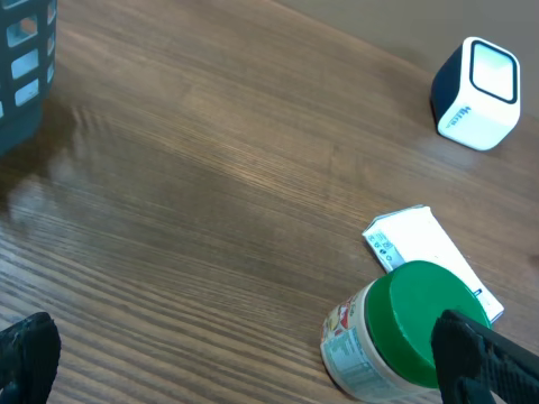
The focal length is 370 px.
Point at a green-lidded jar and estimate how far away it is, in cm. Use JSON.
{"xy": [377, 327], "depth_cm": 19.4}
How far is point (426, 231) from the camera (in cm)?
31.2
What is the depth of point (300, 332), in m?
0.256
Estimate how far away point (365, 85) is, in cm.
49.1
